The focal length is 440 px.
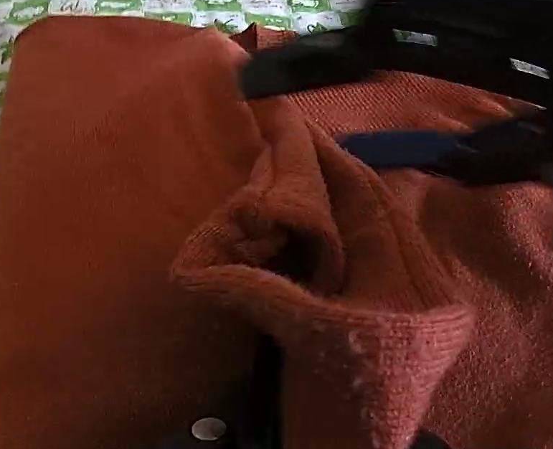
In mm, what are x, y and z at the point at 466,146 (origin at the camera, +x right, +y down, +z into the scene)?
(81, -34, 175)

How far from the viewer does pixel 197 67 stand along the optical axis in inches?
8.53

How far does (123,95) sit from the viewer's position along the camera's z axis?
0.620 feet

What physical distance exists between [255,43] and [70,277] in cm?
21.6

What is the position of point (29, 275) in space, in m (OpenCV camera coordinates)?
(-0.087, 0.017, 0.138)

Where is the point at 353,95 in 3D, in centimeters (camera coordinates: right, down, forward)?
(4.7, -8.0, 26.1)

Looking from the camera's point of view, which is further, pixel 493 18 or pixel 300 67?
pixel 300 67

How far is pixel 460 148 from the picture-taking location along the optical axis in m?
0.177

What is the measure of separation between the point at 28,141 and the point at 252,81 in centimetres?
10.4

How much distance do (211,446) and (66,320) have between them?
79 mm

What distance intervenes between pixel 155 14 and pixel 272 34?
96mm

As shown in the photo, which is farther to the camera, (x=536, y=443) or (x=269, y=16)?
(x=269, y=16)

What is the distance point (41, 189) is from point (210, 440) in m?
0.123

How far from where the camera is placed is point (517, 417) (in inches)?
5.19

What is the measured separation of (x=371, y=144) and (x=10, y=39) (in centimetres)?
28.1

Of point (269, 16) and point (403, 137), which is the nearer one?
point (403, 137)

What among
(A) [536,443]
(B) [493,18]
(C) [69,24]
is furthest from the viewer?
(C) [69,24]

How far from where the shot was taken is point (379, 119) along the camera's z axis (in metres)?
0.256

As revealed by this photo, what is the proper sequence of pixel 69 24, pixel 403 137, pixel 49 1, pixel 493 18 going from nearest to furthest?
pixel 493 18 < pixel 403 137 < pixel 69 24 < pixel 49 1

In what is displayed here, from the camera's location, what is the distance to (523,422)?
5.14 inches

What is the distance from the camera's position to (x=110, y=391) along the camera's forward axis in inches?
4.75

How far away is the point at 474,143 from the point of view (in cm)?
17.1

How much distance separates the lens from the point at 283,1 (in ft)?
1.158
